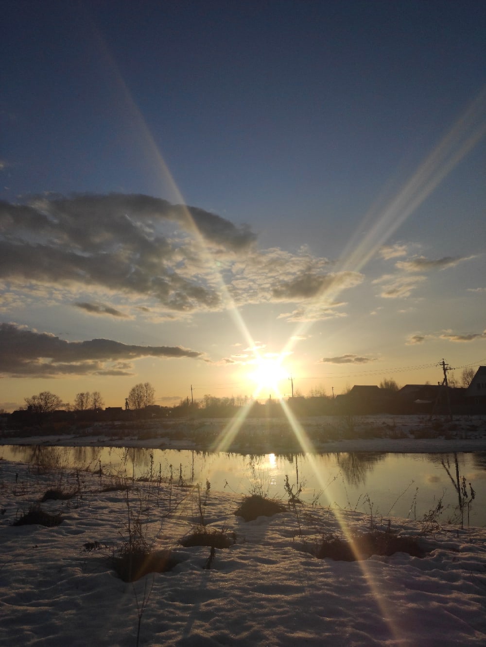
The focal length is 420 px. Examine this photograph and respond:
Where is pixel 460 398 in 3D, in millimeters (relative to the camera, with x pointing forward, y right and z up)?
(69312, 36363, -12486)

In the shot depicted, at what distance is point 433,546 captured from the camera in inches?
284

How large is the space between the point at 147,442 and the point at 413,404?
155 ft

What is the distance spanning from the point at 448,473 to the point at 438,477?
1.41 metres

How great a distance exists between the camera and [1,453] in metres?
35.2

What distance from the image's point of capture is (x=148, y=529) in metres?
7.87

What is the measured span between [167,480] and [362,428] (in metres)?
30.9

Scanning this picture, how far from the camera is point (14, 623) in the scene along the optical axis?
419 centimetres

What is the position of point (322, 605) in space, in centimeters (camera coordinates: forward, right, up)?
(470, 90, -319)

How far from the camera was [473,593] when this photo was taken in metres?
5.16

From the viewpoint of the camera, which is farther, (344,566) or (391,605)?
(344,566)

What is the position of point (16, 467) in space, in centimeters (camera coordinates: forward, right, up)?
(1842, -1005, -640)

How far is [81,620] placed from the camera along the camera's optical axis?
169 inches

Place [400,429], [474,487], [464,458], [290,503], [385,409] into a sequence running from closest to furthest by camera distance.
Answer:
1. [290,503]
2. [474,487]
3. [464,458]
4. [400,429]
5. [385,409]

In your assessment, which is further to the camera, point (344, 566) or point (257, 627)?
point (344, 566)

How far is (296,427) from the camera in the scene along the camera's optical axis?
49.5 m

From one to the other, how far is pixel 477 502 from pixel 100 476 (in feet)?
41.4

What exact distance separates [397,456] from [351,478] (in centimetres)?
951

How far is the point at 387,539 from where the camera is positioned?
7.24 metres

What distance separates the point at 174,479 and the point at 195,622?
13.4 meters

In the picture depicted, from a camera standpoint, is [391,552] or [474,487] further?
[474,487]

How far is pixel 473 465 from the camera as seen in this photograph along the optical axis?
66.4 ft

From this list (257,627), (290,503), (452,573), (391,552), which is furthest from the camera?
(290,503)
